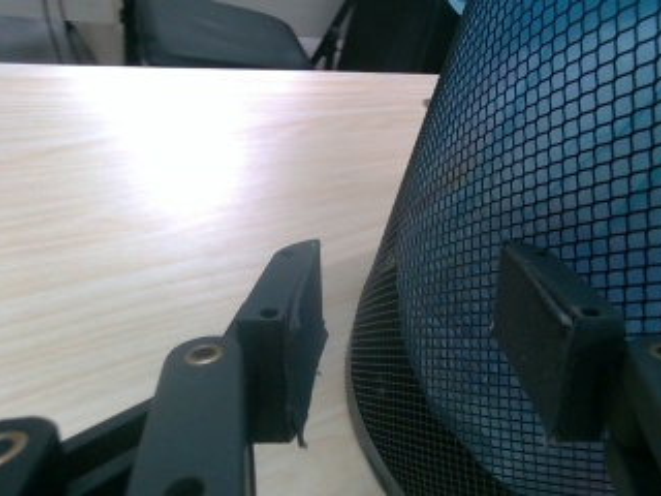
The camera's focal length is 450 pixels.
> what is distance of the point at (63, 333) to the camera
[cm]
20.6
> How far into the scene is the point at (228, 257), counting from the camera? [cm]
26.4
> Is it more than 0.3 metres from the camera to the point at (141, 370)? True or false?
false
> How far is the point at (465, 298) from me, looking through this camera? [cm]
14.4
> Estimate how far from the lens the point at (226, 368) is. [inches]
2.6
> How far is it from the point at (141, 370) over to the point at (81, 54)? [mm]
1619
